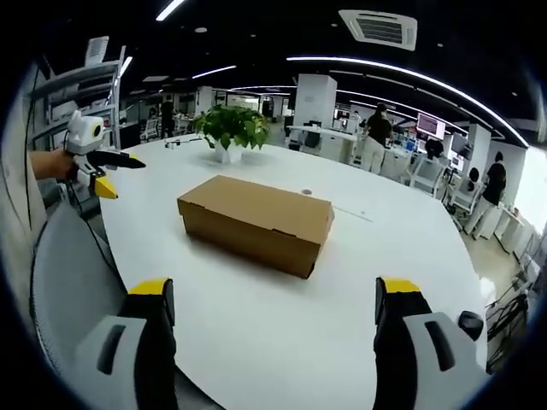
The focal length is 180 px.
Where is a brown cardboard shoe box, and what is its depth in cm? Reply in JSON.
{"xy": [270, 225], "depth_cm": 29.0}
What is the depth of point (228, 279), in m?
0.290
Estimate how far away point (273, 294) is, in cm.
27.2
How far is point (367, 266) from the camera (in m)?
0.332
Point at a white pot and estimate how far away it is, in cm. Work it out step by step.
Pixel: (232, 155)
Endpoints: (215, 152), (242, 152)
Span in pixels = 242 - 215 = 27 px
Real span: about 13.5 cm
Distance = focal length * real span / span in pixels = 180 * 13.5 / 27 = 90.0 cm
